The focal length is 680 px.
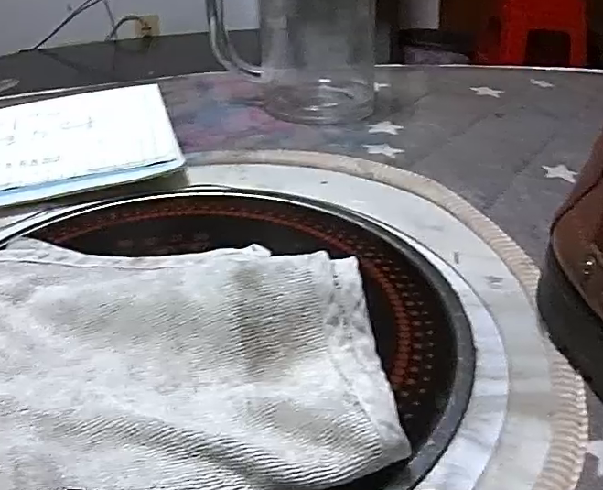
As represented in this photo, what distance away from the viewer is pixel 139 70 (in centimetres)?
191.5

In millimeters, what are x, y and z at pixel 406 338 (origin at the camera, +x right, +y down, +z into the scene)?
(39, 34, 251)

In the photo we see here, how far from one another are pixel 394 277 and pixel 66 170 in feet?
0.656

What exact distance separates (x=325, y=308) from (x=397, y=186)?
0.151 m

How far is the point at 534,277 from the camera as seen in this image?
28.2 cm

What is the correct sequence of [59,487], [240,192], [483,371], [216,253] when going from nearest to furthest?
[59,487]
[483,371]
[216,253]
[240,192]

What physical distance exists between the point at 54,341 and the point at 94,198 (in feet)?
0.456

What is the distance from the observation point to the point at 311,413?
0.193 metres

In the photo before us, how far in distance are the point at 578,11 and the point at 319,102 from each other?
1.996 m

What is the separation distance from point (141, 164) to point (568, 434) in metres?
0.267

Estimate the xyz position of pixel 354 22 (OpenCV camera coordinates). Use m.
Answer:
(0.035, -0.142, 0.421)

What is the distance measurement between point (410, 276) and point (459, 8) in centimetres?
220.4

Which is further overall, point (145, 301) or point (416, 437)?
point (145, 301)

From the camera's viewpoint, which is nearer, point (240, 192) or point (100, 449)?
point (100, 449)

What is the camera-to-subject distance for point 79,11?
2.179 metres

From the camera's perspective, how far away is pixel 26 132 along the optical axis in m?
0.432

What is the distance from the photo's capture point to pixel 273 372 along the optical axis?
0.719 feet

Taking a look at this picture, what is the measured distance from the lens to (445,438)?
0.206m

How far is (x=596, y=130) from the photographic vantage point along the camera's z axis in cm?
44.6

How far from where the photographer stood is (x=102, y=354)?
230 millimetres

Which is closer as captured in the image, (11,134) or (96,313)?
(96,313)

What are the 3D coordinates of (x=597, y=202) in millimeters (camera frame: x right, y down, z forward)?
(97, -16, 211)

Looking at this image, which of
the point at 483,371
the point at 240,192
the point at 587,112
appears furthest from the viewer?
the point at 587,112
